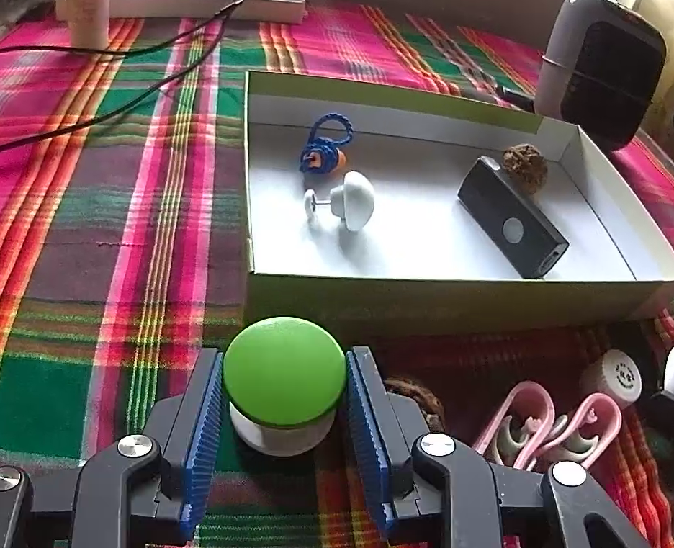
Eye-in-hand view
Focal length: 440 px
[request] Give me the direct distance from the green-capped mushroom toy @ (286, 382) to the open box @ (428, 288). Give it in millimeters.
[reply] 61 millimeters
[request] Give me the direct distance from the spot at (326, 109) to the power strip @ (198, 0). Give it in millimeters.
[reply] 226 millimeters
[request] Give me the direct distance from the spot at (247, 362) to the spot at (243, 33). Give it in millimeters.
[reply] 338 millimeters
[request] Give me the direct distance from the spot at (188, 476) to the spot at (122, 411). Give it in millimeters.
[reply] 72 millimeters
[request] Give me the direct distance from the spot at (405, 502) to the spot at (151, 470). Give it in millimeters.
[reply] 47 millimeters
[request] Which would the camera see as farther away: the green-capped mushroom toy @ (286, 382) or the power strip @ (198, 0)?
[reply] The power strip
